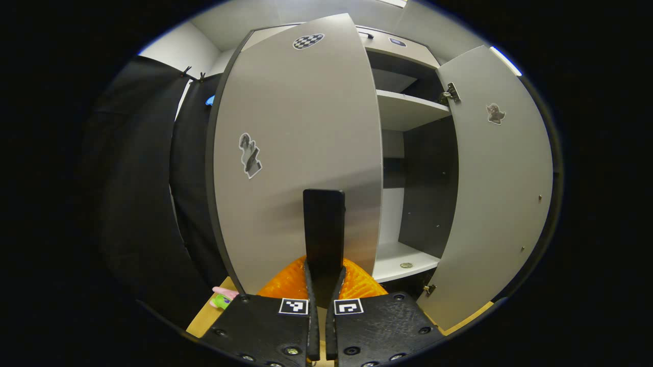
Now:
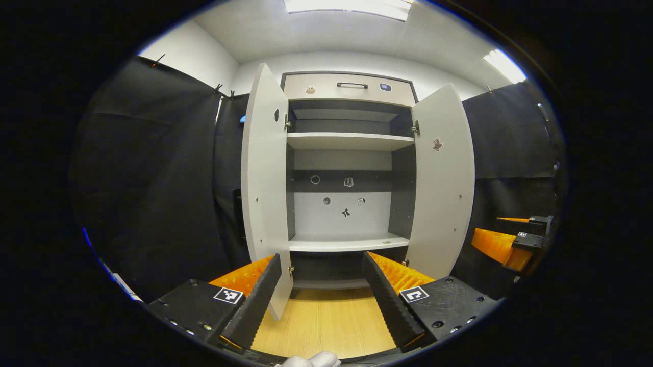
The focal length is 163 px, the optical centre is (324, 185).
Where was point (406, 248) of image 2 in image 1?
[432, 273]
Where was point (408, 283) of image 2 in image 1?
on the gripper
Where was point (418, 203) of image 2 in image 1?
[459, 207]
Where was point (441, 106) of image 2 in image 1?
[481, 65]
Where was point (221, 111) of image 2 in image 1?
[187, 95]
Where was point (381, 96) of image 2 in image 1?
[394, 49]
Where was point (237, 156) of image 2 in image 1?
[200, 146]
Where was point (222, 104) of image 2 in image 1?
[190, 87]
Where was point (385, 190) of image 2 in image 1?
[397, 186]
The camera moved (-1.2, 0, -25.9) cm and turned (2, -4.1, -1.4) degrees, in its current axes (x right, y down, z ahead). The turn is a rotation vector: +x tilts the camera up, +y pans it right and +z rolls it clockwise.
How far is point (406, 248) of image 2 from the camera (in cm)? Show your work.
Same point in image 1: (432, 273)
Lens distortion: too large to triangulate
Depth: about 54.4 cm
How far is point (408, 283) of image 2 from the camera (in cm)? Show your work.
Same point in image 1: it moves with the camera, so can't triangulate
Depth: about 8.0 cm
